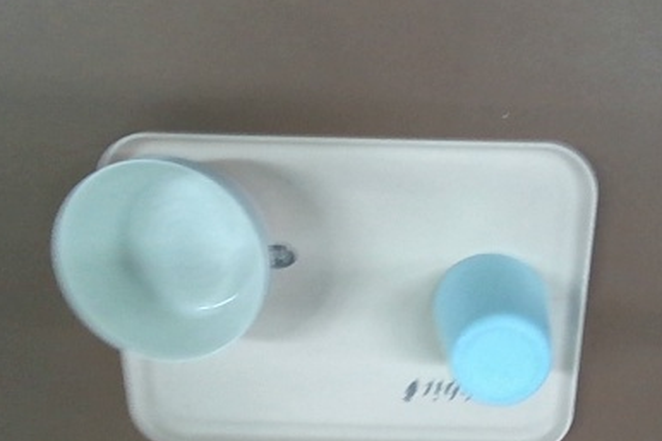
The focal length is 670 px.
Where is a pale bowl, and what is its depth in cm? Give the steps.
Location: (156, 258)
Opposite edges: (82, 182), (237, 337)
Size in the image = sqrt((237 - 82)^2 + (337 - 182)^2) = 219 px
Physical size ≈ 12.1 cm
Distance = focal length * physical size / size in the image = 670 * 12.1 / 219 = 37.0 cm
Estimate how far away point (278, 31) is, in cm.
38.3
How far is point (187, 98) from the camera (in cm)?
39.6
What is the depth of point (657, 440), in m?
0.475
